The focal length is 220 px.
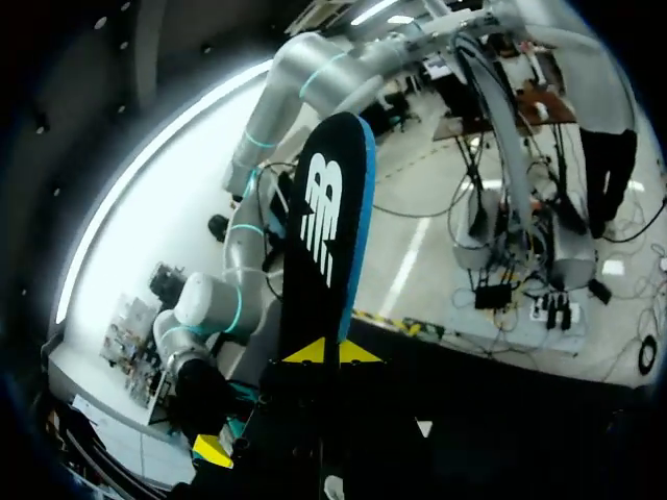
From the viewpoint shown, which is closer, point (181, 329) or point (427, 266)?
point (181, 329)

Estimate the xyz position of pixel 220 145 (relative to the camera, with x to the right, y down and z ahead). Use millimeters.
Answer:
(-1659, -1609, 2580)

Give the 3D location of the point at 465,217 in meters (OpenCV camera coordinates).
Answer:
(0.690, -0.208, 1.010)

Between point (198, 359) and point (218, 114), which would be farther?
point (218, 114)

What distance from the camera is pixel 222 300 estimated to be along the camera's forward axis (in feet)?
1.162

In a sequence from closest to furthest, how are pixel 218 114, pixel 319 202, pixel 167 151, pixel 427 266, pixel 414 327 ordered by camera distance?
pixel 319 202 → pixel 414 327 → pixel 427 266 → pixel 167 151 → pixel 218 114

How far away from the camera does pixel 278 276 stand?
2.755 metres

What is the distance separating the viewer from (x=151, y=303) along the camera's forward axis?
1.983 meters

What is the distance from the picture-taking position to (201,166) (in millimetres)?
2459

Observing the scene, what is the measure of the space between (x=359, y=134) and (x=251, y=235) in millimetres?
418

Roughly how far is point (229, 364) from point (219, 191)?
2334mm

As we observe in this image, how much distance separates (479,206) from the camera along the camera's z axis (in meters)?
0.810

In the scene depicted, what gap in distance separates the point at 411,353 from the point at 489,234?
790 mm

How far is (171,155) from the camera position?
215.2cm

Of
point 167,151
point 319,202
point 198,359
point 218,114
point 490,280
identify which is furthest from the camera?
point 218,114

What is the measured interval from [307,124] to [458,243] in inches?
139.57

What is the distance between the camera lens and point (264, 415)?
0.202ft

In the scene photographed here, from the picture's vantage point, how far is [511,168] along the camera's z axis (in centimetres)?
52.5

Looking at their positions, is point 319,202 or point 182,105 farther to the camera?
point 182,105

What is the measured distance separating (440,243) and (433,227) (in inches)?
7.76

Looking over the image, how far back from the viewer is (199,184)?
247.5 centimetres

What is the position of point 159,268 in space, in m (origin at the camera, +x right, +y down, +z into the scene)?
(-2.040, 0.139, 1.970)

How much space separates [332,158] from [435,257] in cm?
145.0
